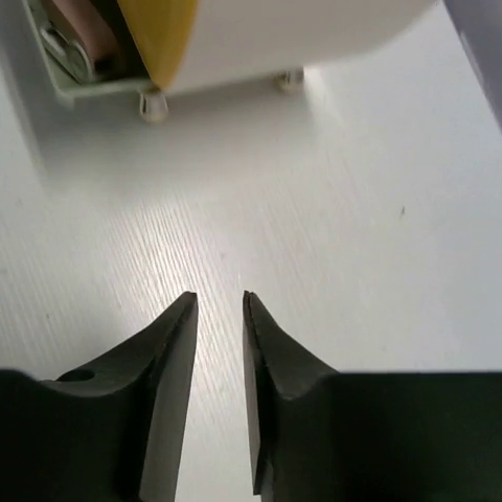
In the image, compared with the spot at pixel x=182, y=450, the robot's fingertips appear higher.
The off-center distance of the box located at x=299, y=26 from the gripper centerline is 3.8 cm right.
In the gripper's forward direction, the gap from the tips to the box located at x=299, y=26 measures 14.7 cm.
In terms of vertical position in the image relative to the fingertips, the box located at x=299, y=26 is further up.
